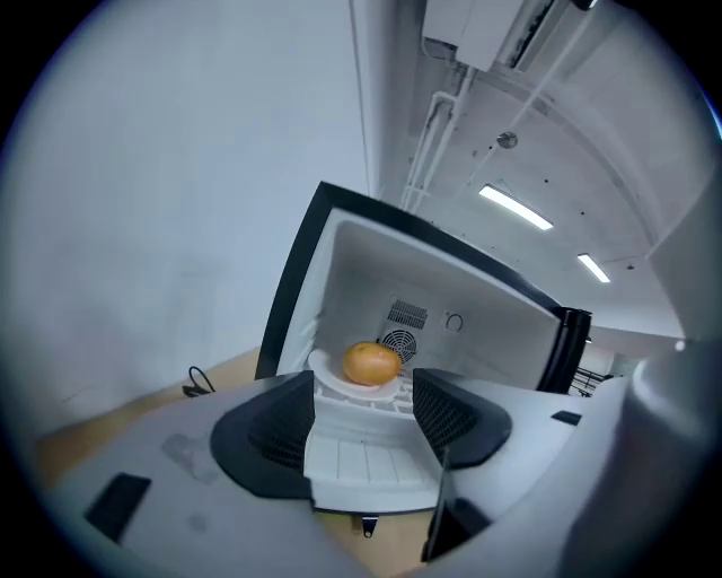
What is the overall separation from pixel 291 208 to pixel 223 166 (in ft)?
1.070

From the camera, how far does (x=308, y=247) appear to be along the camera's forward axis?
0.467 feet

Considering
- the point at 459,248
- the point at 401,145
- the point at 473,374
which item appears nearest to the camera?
the point at 459,248

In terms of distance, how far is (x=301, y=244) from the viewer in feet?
0.464

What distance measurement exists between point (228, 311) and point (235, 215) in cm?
28.9

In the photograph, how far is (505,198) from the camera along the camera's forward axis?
160.9cm

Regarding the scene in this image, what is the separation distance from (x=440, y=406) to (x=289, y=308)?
132 millimetres

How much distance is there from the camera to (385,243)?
0.162 meters

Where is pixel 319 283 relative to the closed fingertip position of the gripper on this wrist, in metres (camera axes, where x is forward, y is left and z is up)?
(0.059, 0.052, 0.058)

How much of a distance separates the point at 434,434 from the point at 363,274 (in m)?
0.306

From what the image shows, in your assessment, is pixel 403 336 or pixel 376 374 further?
pixel 403 336

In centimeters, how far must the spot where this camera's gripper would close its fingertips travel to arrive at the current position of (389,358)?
13.6

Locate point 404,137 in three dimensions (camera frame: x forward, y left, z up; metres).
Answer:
(1.831, -0.560, 2.062)

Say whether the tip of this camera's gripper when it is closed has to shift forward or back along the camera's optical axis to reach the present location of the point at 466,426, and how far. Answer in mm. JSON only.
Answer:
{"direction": "back", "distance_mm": 65}

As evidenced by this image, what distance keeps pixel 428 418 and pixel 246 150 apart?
1.870ft

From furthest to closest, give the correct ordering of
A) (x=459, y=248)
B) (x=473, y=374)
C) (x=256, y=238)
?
(x=256, y=238)
(x=473, y=374)
(x=459, y=248)

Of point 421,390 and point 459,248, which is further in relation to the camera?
point 459,248

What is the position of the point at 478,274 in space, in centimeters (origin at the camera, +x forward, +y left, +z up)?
(15.7, -12.0, 1.4)

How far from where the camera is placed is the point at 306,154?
20.69 inches

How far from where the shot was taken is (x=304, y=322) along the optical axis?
0.530ft

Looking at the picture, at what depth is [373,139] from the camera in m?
1.115

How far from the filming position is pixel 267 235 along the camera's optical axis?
52.7 cm

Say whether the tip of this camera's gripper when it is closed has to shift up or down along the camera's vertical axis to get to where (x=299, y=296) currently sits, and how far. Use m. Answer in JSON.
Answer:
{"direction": "up", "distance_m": 0.046}

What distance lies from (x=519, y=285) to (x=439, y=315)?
0.707 feet

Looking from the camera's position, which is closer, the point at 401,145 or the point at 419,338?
the point at 419,338

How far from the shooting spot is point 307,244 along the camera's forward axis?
0.142 m

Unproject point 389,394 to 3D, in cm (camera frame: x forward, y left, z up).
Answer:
(22.2, -3.8, -15.4)
